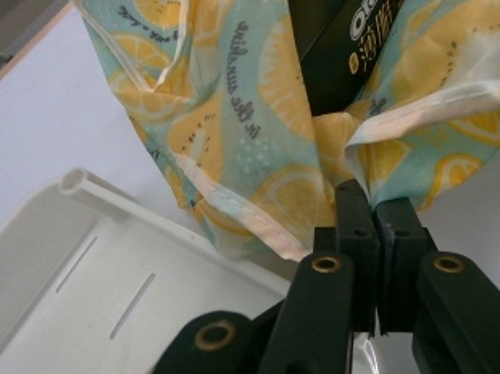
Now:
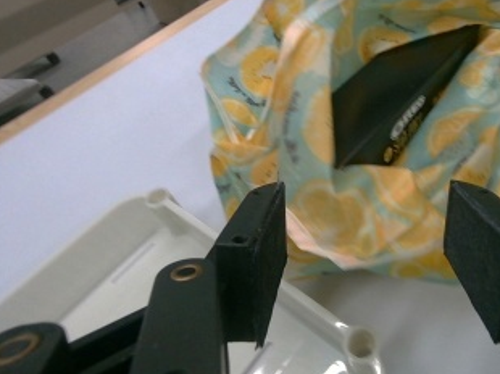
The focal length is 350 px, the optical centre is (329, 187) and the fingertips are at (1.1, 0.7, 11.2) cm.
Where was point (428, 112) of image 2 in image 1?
[398, 1]
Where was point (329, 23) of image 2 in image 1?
out of view
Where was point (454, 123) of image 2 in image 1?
[428, 9]
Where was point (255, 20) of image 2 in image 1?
out of view
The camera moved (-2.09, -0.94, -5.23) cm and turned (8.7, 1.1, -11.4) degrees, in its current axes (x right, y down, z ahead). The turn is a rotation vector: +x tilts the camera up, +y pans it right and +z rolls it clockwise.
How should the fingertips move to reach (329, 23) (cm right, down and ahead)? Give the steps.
Same point in image 1: out of view, so can't triangulate
Depth: about 22.2 cm
Right of the camera = (x - centre x) * depth / focal length = (329 - 329) * 22.2 / 350 = 0.0 cm
Down from the camera = (y - centre y) * depth / focal length = (23 - 187) * 22.2 / 350 = -10.4 cm
Offset = (right, down, depth) - fingertips = (0.0, -10.4, 22.2) - (1.1, 0.7, 11.2) = (-1.1, -11.1, 11.0) cm
Between the fingers? no
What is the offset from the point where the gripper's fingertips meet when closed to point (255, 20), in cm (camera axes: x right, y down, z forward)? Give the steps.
Same point in image 1: out of view, so can't triangulate
Depth: about 24.7 cm
Right of the camera = (x - centre x) * depth / focal length = (255 - 329) * 24.7 / 350 = -5.2 cm
Down from the camera = (y - centre y) * depth / focal length = (20 - 187) * 24.7 / 350 = -11.8 cm
Offset = (right, down, depth) - fingertips = (-5.2, -11.8, 24.7) - (1.1, 0.7, 11.2) = (-6.3, -12.5, 13.5) cm
Between the fingers? no
